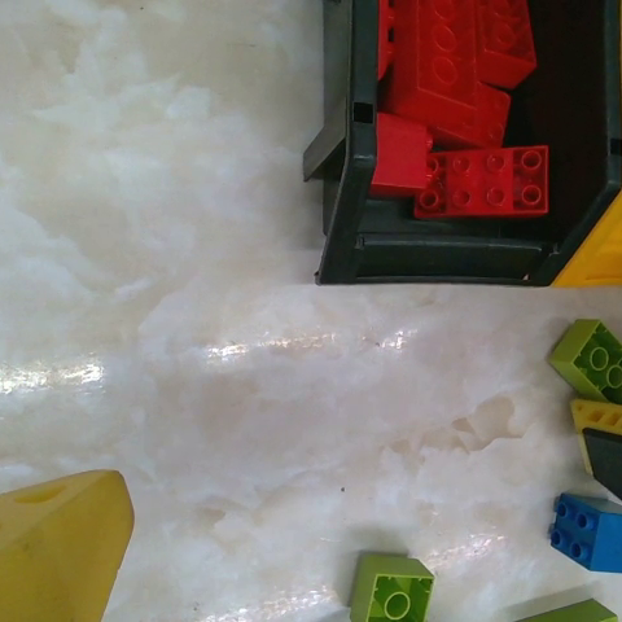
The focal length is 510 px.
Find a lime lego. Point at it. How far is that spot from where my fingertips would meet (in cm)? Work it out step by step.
Where the fingertips would meet: at (384, 501), depth ≈ 9.4 cm
Lime lego: at (391, 590), depth ≈ 23.8 cm
Ahead = object depth − fingertip depth = 23.8 − 9.4 = 14.4 cm
Right of the fingertips ≈ 0.5 cm
Down from the fingertips ≈ 9.5 cm
Distance = √(ahead² + right² + down²) = √(14.4² + 0.5² + 9.5²) = 17.3 cm
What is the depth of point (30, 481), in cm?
20.6
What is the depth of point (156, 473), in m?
0.222
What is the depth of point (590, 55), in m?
0.219
